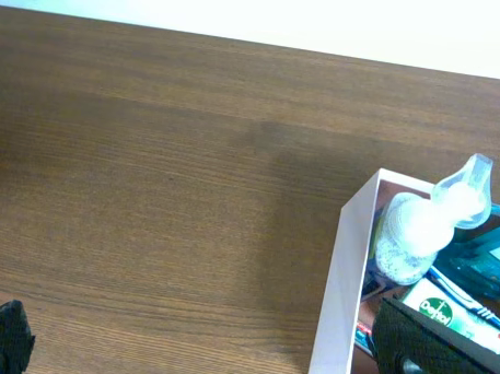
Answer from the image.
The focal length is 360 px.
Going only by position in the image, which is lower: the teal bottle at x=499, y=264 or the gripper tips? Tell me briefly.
In the image, the gripper tips appear lower than the teal bottle at x=499, y=264.
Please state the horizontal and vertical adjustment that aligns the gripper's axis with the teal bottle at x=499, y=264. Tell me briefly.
Move 0.268 m right and 0.126 m down.
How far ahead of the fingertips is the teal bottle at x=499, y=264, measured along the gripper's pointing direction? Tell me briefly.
0.189 m or so.
